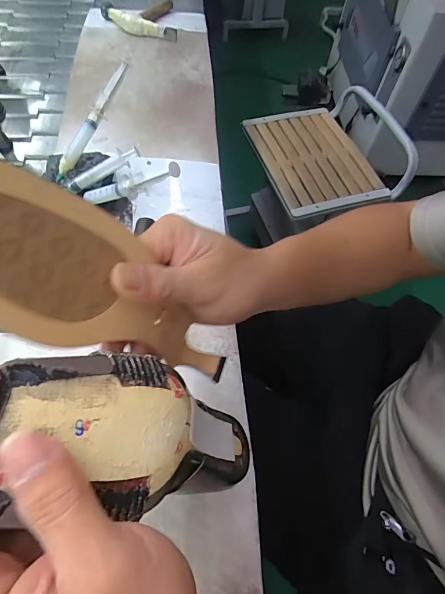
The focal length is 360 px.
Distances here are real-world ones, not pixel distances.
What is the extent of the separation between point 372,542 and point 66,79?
3.084 feet

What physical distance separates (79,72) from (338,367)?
696mm

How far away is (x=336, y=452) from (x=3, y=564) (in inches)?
18.49

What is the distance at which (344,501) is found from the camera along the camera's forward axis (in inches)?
19.20

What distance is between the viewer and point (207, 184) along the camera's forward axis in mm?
534

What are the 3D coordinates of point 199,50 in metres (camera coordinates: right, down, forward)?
(-0.045, -0.476, 0.703)

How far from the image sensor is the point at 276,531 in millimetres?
475

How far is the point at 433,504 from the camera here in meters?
0.303

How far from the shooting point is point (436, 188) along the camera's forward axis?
167.1 cm

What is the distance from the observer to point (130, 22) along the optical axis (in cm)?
71.4

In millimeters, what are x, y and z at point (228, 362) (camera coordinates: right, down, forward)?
(6, 73, 403)

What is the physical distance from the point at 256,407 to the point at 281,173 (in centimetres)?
64.8

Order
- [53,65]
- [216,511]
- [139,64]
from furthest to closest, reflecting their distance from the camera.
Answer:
[53,65]
[139,64]
[216,511]

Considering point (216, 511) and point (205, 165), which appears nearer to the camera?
point (216, 511)

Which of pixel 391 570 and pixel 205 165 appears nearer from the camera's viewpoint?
pixel 391 570

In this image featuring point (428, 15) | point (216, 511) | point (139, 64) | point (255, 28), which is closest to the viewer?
point (216, 511)

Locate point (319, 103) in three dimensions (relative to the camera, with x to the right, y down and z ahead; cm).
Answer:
(51.9, -103.4, 194.4)

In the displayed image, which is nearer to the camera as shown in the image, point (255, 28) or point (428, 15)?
point (428, 15)

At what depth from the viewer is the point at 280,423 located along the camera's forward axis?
54.1cm

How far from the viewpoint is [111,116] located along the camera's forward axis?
0.573 m

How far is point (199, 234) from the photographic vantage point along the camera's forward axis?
244mm

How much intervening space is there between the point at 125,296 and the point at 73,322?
0.100 feet

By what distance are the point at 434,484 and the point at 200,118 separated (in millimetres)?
586
